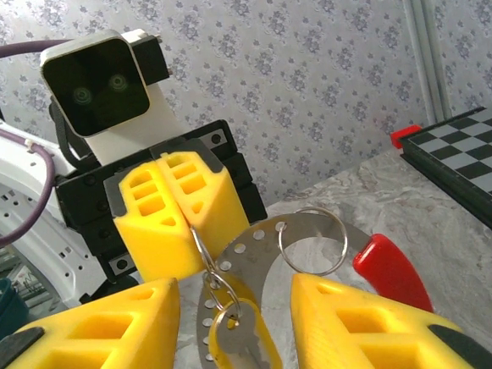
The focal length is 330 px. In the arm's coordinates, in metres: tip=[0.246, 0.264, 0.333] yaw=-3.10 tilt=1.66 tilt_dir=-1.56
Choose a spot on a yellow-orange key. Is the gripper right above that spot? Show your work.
Yellow-orange key: pixel (240, 344)
Going straight down, the gripper lands at: (250, 321)
Error right in the picture ≈ -0.004 m
Error up in the picture ≈ -0.003 m
Picture right, in the arm's axes = (cos(yaw), sin(yaw)) = (cos(-3.10), sin(-3.10)) = (-0.999, -0.042)
Picture up, in the arm's axes = (-sin(yaw), cos(yaw)) = (0.042, -0.999)
Move = error right × picture right + error up × picture up = -0.004 × (-0.999, -0.042) + (-0.003) × (0.042, -0.999) = (0.004, 0.003) m
Target = tip + move = (0.246, 0.264) + (0.004, 0.003) = (0.250, 0.267) m
Length of the move = √(0.004² + 0.003²) = 0.005 m
Lined up (within 0.02 m)? 0.005 < 0.02, so yes
